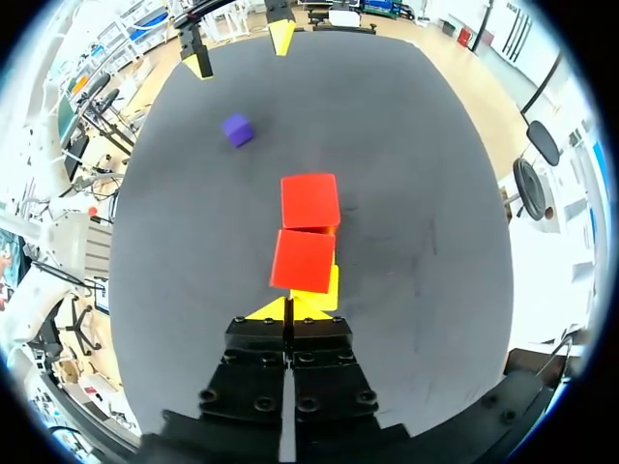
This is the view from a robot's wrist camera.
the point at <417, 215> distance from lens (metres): 0.219
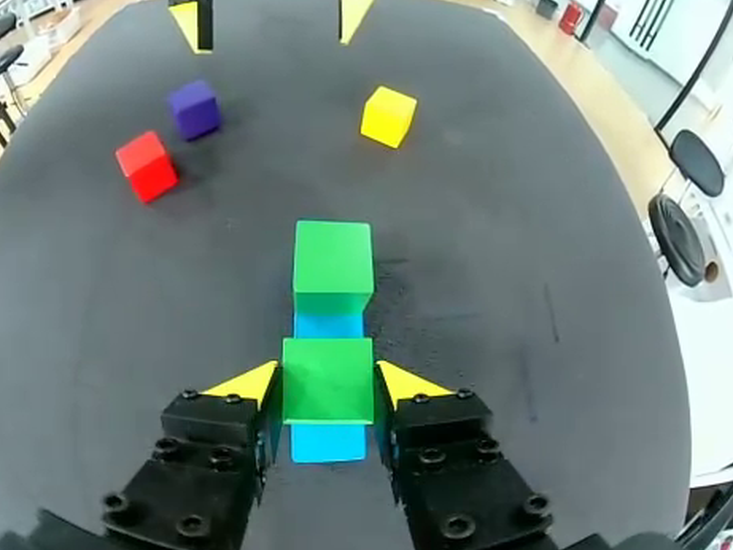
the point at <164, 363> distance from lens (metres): 0.150
